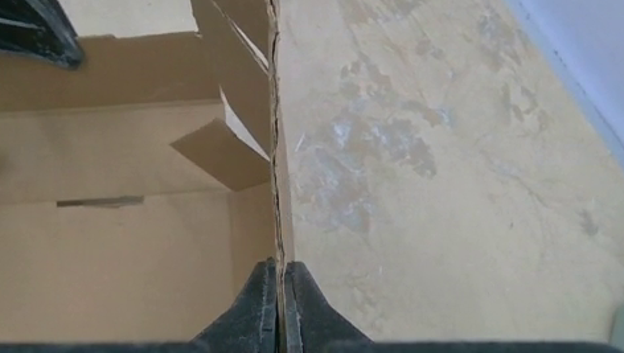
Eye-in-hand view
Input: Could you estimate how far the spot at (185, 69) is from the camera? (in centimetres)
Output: 37.8
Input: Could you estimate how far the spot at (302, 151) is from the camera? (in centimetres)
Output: 48.6
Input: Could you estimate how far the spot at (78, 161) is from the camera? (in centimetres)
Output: 39.1
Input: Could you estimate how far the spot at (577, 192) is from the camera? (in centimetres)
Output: 53.6
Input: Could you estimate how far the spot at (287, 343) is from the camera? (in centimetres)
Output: 9.2
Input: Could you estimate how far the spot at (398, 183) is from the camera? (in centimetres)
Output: 49.6
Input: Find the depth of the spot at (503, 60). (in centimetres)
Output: 57.2
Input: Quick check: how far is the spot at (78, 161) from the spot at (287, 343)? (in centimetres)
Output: 34.0
